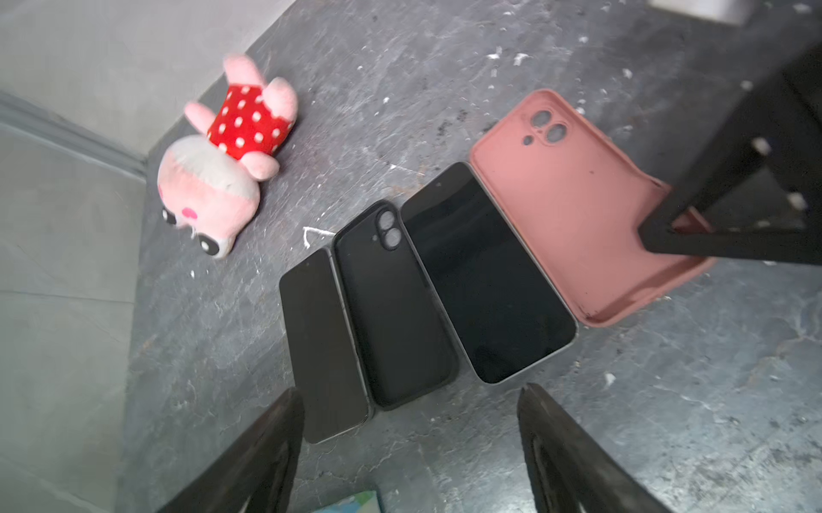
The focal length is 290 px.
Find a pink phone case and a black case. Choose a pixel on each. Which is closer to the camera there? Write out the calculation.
Pink phone case: at (575, 196), depth ≈ 19.5 cm
Black case: at (406, 348), depth ≈ 22.0 cm
Compare the depths: 19.5 < 22.0
Answer: pink phone case
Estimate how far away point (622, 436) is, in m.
0.156
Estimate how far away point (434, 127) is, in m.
0.267
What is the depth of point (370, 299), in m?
0.247
